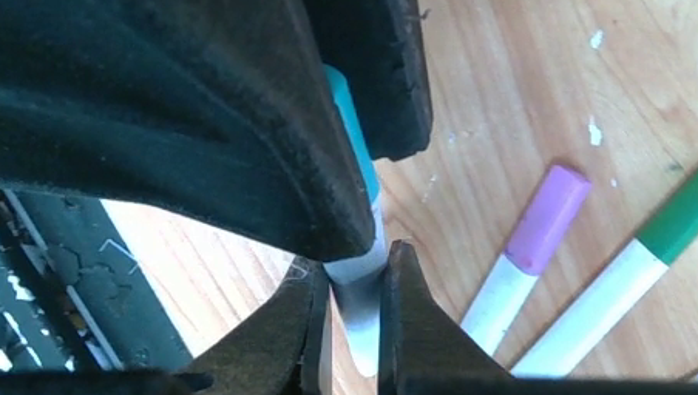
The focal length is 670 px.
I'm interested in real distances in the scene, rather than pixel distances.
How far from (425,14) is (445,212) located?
0.056 m

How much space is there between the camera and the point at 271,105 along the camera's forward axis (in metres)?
0.062

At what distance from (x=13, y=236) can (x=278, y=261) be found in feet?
0.271

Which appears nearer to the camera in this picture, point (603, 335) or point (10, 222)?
point (603, 335)

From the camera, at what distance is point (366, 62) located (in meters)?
0.088

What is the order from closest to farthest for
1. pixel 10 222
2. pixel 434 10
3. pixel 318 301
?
1. pixel 318 301
2. pixel 434 10
3. pixel 10 222

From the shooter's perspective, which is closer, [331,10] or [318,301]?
[331,10]

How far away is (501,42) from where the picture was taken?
6.90 inches

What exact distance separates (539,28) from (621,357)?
0.342 feet

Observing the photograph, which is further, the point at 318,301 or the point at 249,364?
the point at 318,301

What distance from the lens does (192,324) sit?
0.206 meters

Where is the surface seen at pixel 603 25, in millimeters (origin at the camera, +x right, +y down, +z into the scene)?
(68, -46, 172)

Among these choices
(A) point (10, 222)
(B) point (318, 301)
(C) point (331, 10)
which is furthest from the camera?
(A) point (10, 222)

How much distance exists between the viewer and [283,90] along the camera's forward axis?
0.061 m

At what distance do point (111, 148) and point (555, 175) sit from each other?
13.3cm

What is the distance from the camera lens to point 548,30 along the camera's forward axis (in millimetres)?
173

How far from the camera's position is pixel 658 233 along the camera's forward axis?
0.182 meters

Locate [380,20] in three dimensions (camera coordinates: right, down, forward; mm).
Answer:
(4, -22, 80)

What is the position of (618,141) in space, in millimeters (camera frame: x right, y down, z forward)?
(76, -16, 181)

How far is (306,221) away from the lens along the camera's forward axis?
0.088 m

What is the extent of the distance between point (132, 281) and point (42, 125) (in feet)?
0.514

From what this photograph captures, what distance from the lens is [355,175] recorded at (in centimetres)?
8.6

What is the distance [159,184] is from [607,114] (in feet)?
0.450
